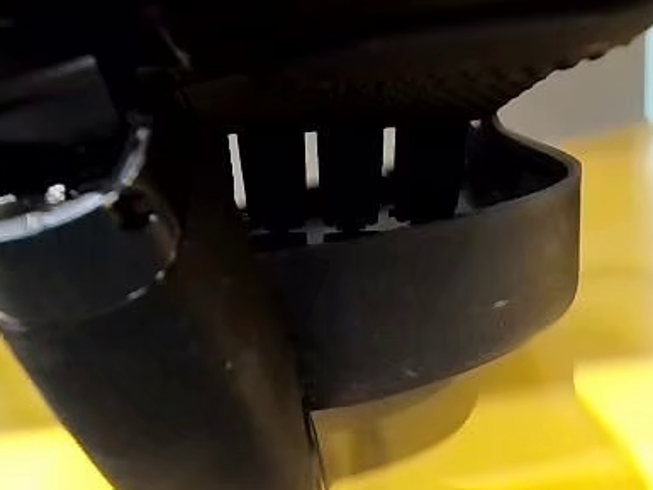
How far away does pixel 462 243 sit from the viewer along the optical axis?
3.59 inches

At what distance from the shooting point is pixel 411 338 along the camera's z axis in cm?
9.1

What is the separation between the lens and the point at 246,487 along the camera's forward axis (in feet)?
0.22

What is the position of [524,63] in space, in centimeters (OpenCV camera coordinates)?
(2.4, -2.2, 6.8)

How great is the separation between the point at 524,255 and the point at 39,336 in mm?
80

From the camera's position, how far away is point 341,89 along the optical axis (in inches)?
2.83

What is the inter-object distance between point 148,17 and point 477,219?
0.06 metres

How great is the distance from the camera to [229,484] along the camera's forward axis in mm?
67

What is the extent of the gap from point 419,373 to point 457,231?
2.6 centimetres

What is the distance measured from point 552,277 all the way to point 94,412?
83 millimetres

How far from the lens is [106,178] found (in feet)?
0.19

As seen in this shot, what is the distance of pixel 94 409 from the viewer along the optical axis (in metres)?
0.06

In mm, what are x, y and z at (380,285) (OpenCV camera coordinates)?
(9, 7, 87)

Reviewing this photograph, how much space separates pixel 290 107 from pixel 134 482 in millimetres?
56

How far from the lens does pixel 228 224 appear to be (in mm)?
67

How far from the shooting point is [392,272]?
8.8cm

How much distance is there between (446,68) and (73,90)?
4.3cm

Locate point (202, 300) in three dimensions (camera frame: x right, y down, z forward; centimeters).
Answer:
(-1.5, 0.7, 6.0)
